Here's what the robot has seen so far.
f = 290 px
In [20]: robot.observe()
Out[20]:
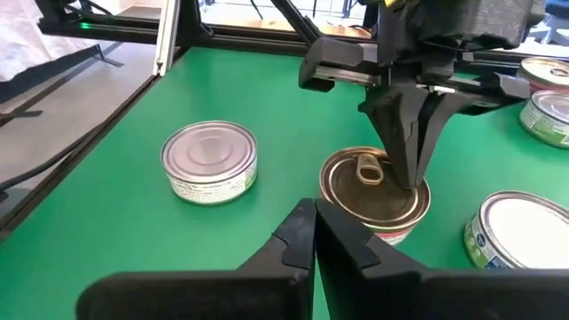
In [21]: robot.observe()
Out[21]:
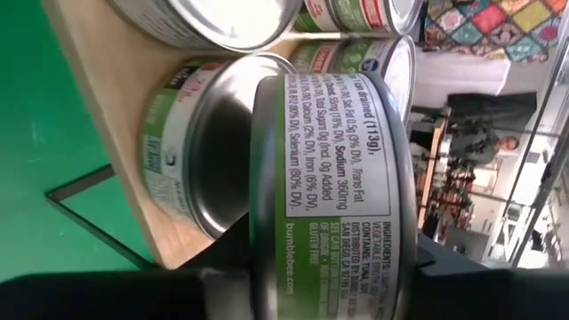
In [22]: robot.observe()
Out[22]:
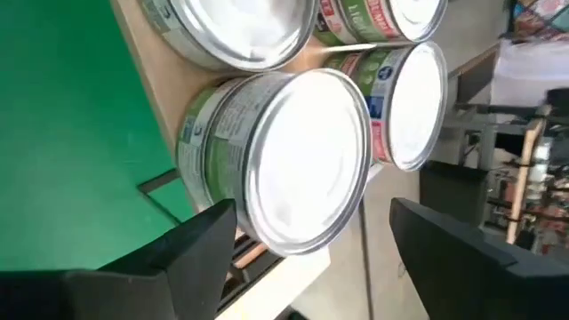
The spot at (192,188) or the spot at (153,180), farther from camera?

The spot at (153,180)

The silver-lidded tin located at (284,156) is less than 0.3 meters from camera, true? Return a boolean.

True

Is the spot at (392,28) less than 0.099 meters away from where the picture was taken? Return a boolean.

False

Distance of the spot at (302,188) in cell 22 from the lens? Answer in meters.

Around 0.144 meters

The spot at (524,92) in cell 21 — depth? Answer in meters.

Around 3.454 meters

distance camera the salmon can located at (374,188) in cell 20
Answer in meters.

Around 0.216 meters

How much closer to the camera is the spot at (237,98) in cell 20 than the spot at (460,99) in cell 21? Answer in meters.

3.336 meters

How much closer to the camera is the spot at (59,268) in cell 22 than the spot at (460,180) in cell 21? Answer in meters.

3.303 meters

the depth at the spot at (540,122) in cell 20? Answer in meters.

Around 0.347 meters

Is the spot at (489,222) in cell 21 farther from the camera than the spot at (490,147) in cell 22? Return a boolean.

True

